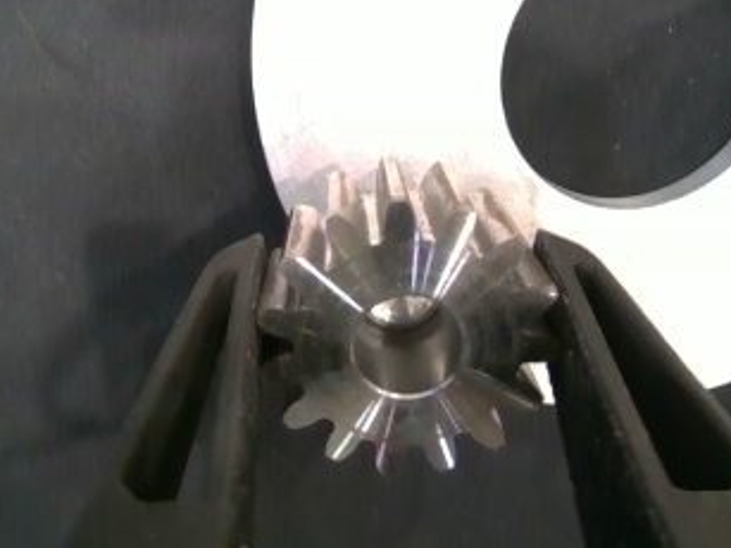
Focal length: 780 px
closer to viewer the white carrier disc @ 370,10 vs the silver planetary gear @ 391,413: silver planetary gear
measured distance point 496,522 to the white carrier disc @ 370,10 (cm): 12
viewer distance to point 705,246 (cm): 15
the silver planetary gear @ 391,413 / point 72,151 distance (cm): 8
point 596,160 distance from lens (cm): 15
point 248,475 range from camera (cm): 8
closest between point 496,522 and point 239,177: point 239,177
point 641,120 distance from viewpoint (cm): 15
